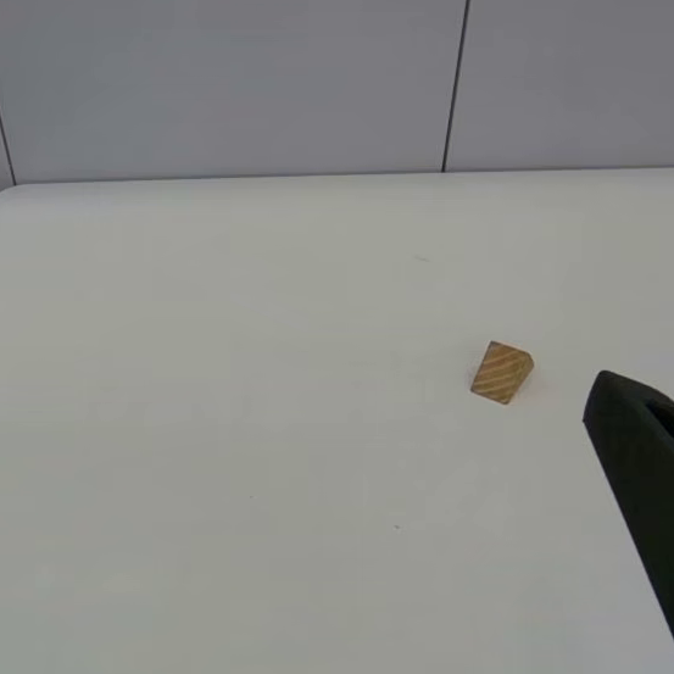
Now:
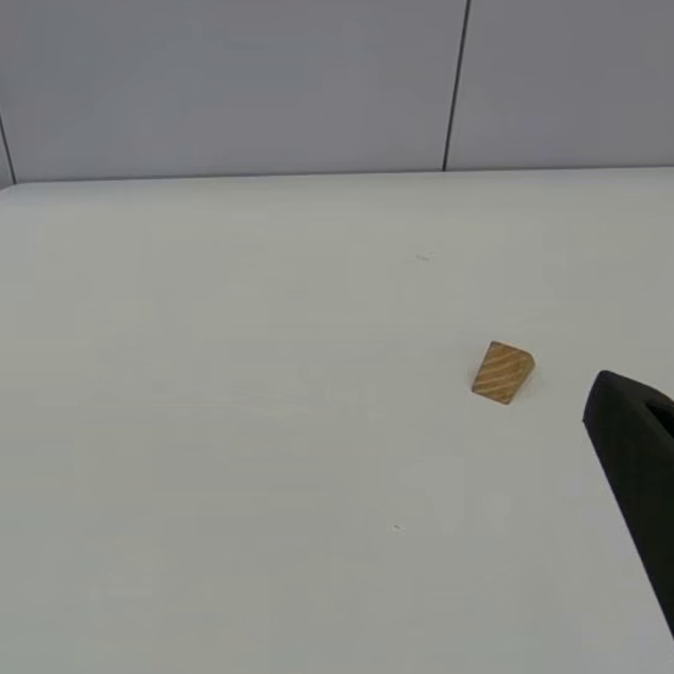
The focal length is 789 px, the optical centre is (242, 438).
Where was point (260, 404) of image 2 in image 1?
[259, 404]
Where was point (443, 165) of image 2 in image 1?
[442, 166]
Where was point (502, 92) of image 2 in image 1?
[501, 93]
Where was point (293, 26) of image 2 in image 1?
[292, 27]
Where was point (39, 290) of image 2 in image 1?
[39, 291]
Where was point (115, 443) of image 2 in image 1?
[115, 443]
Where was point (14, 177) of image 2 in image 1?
[13, 178]
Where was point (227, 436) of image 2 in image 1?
[227, 437]
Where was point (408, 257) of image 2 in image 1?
[408, 258]
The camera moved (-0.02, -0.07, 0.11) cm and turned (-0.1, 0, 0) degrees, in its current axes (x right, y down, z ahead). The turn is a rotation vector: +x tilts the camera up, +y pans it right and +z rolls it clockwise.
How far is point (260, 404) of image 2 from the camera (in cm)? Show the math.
Match in image 1: (259, 404)
Lens distortion: small
Corrected for the turn = (259, 404) rotated by (0.1, 0, 0) degrees = (259, 403)
Disparity in x = 259 - 260 = -1 px, too small to triangulate
Depth by eye ≈ 48.6 cm
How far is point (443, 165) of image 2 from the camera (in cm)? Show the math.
Match in image 1: (442, 166)
Lens distortion: small
Corrected for the turn = (442, 166) rotated by (0.1, 0, 0) degrees = (442, 164)
Disparity in x = 442 - 443 = -1 px, too small to triangulate
Depth by eye ≈ 71.6 cm
